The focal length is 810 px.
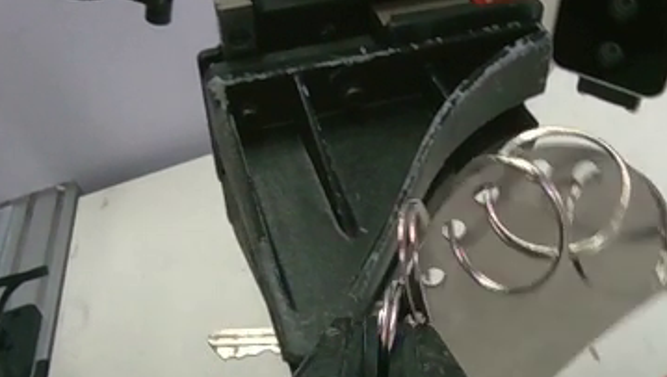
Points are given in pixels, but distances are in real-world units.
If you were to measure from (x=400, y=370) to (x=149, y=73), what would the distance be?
68.3 cm

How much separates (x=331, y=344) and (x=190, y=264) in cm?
52.9

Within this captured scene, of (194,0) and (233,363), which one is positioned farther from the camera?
(194,0)

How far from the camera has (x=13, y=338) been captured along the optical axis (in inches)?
24.05

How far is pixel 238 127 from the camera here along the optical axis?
0.22 metres

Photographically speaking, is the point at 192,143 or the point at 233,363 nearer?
the point at 233,363

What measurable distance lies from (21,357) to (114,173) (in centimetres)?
25.8

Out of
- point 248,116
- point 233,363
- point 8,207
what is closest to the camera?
point 248,116

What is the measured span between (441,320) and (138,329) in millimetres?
481

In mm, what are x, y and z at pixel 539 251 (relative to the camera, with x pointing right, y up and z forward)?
(37, -11, 142)

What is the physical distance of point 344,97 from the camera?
224 mm

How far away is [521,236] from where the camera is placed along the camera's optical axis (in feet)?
0.46

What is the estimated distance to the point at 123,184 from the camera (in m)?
0.79

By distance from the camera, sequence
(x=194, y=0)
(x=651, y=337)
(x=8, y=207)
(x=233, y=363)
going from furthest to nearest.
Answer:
(x=8, y=207) → (x=194, y=0) → (x=233, y=363) → (x=651, y=337)

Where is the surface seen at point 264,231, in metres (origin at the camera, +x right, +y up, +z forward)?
(-0.016, -0.011, 0.201)

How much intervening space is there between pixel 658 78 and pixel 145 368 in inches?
16.01

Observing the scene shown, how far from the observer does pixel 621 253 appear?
142 millimetres

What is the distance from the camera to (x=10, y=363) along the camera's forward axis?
585 mm

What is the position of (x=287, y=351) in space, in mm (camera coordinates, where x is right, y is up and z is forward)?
(-10, -37, 182)

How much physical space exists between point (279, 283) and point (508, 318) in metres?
0.07

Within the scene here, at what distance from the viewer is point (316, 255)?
0.639 ft

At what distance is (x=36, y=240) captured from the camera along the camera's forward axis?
72.8cm
